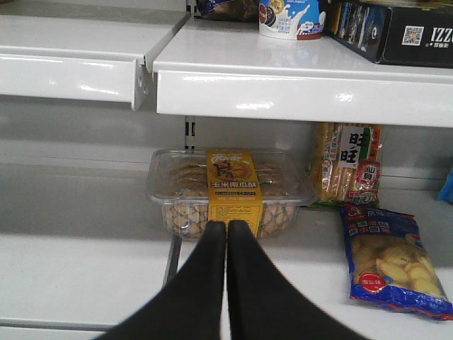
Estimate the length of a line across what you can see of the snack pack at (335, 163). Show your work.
True span ≈ 11.1 cm
Endpoints: (311, 163), (380, 165)
Span in pixels = √((380 − 311)² + (165 − 163)²) = 69 px
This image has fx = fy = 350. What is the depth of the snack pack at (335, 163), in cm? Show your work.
Distance = focal length × true span ÷ span in pixels = 350 × 11.1 ÷ 69 = 56.3 cm
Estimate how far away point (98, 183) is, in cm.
64.6
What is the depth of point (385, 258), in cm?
45.5
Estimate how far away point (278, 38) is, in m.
0.35
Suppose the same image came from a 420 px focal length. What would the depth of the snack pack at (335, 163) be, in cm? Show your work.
Distance = focal length × true span ÷ span in pixels = 420 × 11.1 ÷ 69 = 67.6 cm
